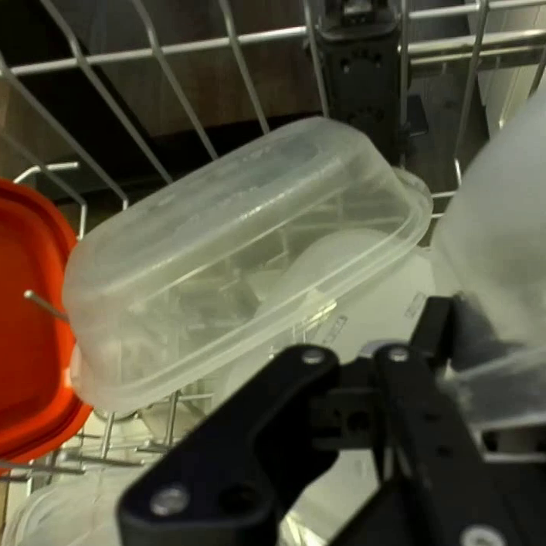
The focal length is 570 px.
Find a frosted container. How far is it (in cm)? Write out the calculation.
Location: (175, 267)
Opposite edges: (77, 342), (390, 167)
Apparent size = √((390 − 77)² + (342 − 167)²) = 359 px
Actual size ≈ 17.7 cm
Depth = focal length × actual size / apparent size = 570 × 17.7 / 359 = 28.1 cm
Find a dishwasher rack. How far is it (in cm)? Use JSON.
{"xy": [484, 51], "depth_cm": 33.4}
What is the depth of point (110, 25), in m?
1.15
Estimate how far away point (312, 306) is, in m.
0.27
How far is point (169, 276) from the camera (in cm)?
26.0
